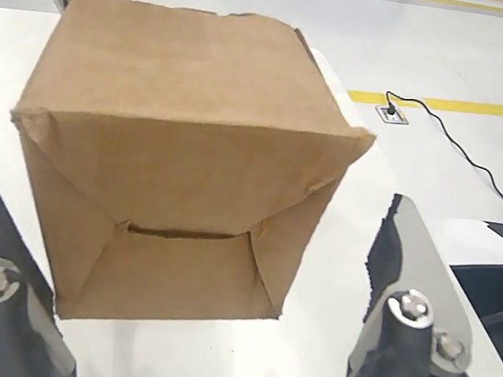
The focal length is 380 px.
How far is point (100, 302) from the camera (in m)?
0.117
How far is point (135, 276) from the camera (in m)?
0.112
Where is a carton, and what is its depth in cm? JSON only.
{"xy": [181, 140], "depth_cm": 8.2}
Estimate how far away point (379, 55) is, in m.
2.149
